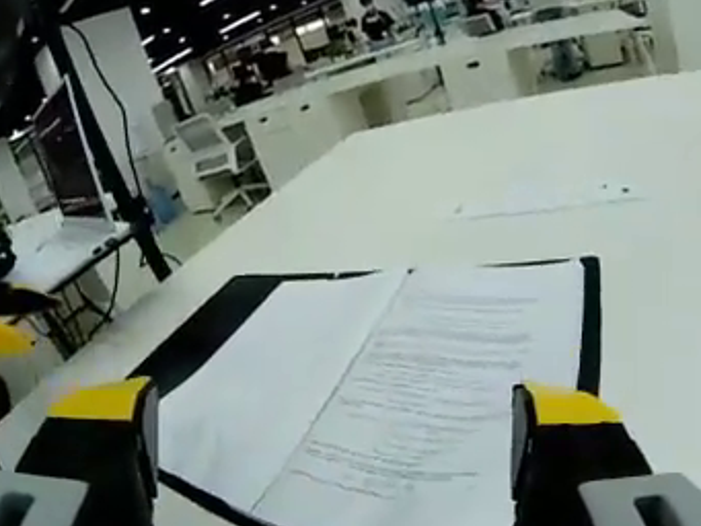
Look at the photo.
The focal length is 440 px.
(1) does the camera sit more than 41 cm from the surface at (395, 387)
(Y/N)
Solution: N.
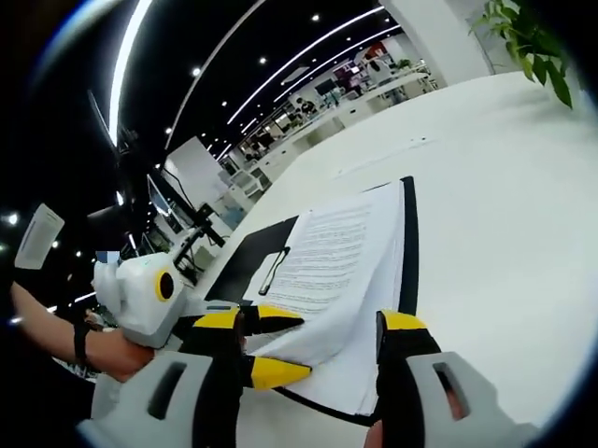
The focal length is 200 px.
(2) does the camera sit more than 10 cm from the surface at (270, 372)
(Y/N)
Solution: Y.
